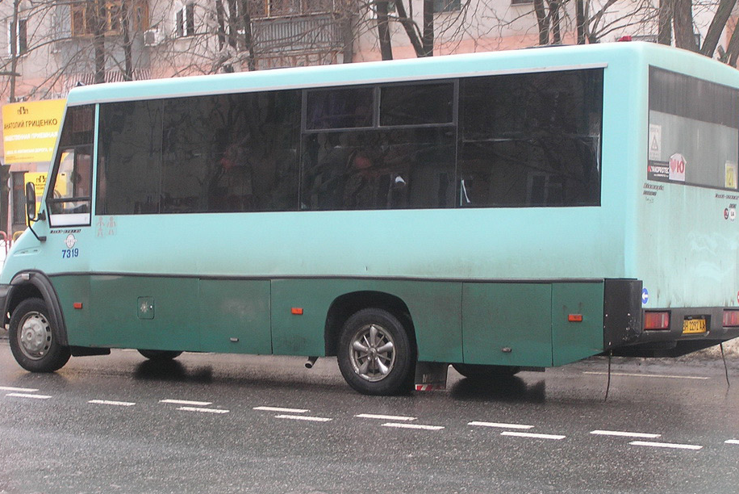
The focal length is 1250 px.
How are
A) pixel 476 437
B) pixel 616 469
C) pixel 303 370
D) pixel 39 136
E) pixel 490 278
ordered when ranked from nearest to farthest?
pixel 616 469 → pixel 476 437 → pixel 490 278 → pixel 303 370 → pixel 39 136

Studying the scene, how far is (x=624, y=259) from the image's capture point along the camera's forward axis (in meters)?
9.68

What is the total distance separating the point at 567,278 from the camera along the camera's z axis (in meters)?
9.96

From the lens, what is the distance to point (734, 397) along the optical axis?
34.4ft

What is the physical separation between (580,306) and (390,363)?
6.37ft

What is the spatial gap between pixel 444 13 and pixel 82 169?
1104cm

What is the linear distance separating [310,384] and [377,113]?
110 inches

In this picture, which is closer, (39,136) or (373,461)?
(373,461)

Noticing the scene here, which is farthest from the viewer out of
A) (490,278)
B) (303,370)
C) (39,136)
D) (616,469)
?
(39,136)

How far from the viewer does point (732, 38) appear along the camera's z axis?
59.3 ft

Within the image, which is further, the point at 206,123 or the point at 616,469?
the point at 206,123

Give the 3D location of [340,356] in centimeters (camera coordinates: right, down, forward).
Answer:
(-26, 98, 1124)

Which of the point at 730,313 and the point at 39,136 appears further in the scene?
the point at 39,136

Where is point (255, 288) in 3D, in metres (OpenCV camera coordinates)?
(-1.06, 0.39, 11.64)

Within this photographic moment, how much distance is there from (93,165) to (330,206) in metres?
2.93

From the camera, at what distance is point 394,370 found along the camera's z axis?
429 inches

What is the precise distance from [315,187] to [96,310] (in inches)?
114

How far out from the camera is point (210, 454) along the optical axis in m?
8.09

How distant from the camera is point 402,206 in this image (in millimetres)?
10807

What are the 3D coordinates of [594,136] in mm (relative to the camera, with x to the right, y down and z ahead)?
(1777, -868, 9851)

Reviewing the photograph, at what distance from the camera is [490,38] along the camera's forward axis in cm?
3172

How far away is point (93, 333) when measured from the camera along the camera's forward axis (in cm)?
1267

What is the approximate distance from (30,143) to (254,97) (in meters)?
13.2
